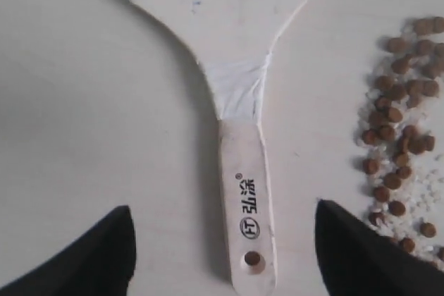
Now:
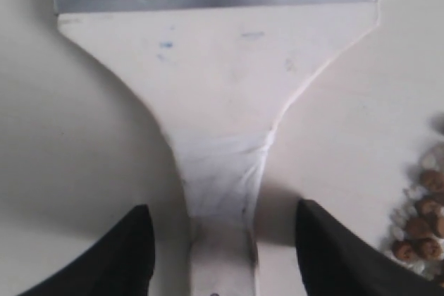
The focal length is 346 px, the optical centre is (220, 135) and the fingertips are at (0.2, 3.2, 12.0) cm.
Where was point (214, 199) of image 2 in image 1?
[233, 105]
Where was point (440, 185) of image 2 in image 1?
[388, 85]
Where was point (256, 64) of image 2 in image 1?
[254, 11]
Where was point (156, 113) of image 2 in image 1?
[192, 49]
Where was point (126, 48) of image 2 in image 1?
[172, 7]
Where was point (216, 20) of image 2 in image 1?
out of view
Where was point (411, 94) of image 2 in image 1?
[363, 25]
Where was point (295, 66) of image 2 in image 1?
[278, 9]
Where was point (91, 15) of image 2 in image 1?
out of view
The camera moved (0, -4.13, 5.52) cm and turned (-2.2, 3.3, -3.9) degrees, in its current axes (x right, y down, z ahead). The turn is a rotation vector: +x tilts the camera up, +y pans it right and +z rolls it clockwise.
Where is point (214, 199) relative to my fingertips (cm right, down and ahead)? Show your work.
Same point in image 1: (233, 105)
Lens distortion: small
With the camera's turn undone = (233, 105) rotated by (2.2, -3.3, 3.9) degrees = (216, 92)
Disparity in y = 92 − 199 = -107 px
Pixels from centre = 92 − 135 = -43 px
Depth = (focal length × move down − pixels from centre × move ahead) ÷ disparity = (346 × (-4.13) − (-43) × 5.52) ÷ (-107) = (-1428.98 − (-237.36)) ÷ (-107) = -1191.62 ÷ (-107) = 11.1 cm
Right of the camera = (x − centre x) × depth ÷ focal length = (214 − 220) × 11.1 ÷ 346 = -0.2 cm
Down from the camera = (y − centre y) × depth ÷ focal length = (199 − 135) × 11.1 ÷ 346 = 2.1 cm
Offset = (right, down, depth) − fingertips = (-0.2, 2.1, 11.1) − (0.2, 3.2, 12.0) = (-0.4, -1.1, -0.9) cm
Between the fingers? maybe
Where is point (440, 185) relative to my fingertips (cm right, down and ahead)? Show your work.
Same point in image 1: (388, 85)
Lens distortion: small
With the camera's turn undone = (388, 85) rotated by (2.2, -3.3, 3.9) degrees = (368, 84)
Disparity in y = 84 − 185 = -101 px
Pixels from centre = 84 − 135 = -51 px
Depth = (focal length × move down − pixels from centre × move ahead) ÷ disparity = (346 × (-4.13) − (-51) × 5.52) ÷ (-101) = (-1428.98 − (-281.52)) ÷ (-101) = -1147.46 ÷ (-101) = 11.4 cm
Right of the camera = (x − centre x) × depth ÷ focal length = (440 − 220) × 11.4 ÷ 346 = 7.2 cm
Down from the camera = (y − centre y) × depth ÷ focal length = (185 − 135) × 11.4 ÷ 346 = 1.6 cm
Offset = (right, down, depth) − fingertips = (7.2, 1.6, 11.4) − (0.2, 3.2, 12.0) = (7.0, -1.6, -0.6) cm
Between the fingers? no
